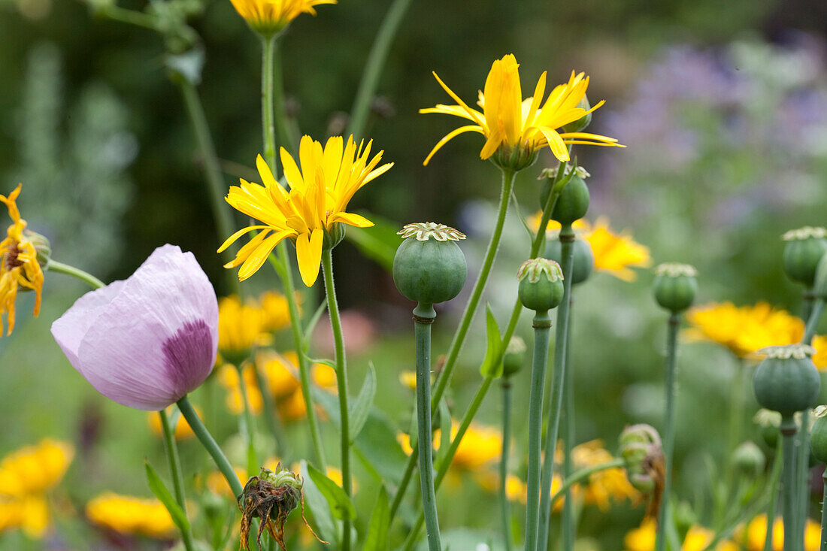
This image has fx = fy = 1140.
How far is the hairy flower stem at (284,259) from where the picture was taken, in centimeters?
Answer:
Roughly 53.6 centimeters from the viewpoint.
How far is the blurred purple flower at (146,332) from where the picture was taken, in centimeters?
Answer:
Roughly 45.0 centimeters from the viewpoint.
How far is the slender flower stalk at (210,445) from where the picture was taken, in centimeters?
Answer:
Roughly 45.6 centimeters from the viewpoint.
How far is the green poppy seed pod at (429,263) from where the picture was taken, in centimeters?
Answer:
Roughly 42.4 centimeters from the viewpoint.
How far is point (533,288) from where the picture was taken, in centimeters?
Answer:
Roughly 43.4 centimeters from the viewpoint.
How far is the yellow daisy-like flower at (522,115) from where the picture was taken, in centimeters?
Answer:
Roughly 46.0 centimeters from the viewpoint.
